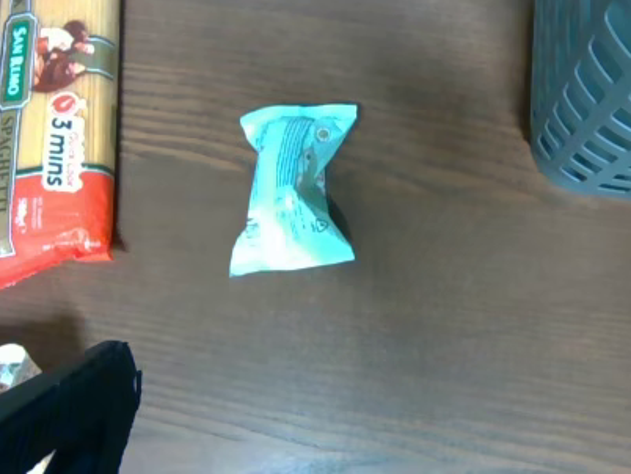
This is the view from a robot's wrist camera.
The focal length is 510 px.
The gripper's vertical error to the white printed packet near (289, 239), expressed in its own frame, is 10cm down.
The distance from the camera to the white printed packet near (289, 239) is 32cm.
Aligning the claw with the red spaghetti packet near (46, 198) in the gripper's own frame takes 22cm left and 8cm down.
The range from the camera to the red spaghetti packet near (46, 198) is 33cm.
